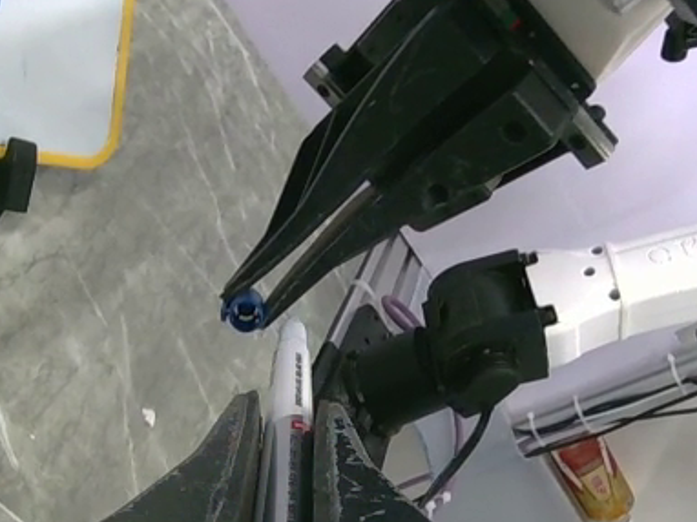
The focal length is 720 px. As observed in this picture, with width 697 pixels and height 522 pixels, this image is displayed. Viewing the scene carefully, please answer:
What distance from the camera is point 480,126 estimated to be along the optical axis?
0.216 m

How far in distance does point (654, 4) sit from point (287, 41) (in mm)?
581

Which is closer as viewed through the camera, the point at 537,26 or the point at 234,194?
the point at 537,26

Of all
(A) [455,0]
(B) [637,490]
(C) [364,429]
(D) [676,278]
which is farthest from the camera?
(B) [637,490]

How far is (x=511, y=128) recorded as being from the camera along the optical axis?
21.4 centimetres

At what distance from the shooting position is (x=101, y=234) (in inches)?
14.92

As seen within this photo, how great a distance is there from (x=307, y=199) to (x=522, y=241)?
1.821ft

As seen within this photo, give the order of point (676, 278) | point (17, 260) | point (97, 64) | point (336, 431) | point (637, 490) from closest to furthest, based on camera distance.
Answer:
point (336, 431) → point (17, 260) → point (97, 64) → point (676, 278) → point (637, 490)

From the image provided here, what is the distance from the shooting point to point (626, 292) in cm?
43.7

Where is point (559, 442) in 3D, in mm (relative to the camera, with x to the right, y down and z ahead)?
(233, 202, 783)

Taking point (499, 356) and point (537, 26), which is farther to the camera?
point (499, 356)

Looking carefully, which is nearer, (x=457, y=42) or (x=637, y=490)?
(x=457, y=42)

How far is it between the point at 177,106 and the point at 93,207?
153 mm

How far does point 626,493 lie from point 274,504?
94.5 cm

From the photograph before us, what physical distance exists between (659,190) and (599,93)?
113 millimetres

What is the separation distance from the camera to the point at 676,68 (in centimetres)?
66.2

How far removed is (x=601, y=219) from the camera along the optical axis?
2.407ft

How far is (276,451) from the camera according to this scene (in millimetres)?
126

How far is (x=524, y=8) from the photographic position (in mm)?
214

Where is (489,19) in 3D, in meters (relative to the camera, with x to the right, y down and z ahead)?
(0.039, -0.067, 0.209)

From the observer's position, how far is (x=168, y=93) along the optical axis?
51.3cm

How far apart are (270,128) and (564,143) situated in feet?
1.428

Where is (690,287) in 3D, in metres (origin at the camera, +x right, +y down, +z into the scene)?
(0.203, 0.016, 0.430)
